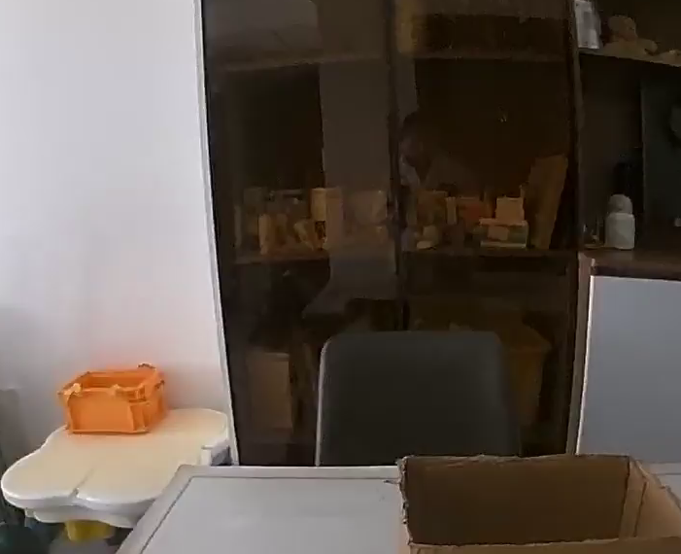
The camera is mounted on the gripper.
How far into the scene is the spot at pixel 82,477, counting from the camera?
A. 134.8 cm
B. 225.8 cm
A
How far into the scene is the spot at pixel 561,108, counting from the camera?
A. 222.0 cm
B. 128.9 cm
B
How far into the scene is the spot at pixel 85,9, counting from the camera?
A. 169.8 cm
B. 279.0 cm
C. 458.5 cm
A
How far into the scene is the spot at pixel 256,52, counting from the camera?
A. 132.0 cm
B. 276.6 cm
A
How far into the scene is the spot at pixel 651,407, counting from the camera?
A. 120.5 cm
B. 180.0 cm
A
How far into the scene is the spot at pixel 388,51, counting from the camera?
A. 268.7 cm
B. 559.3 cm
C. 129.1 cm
C
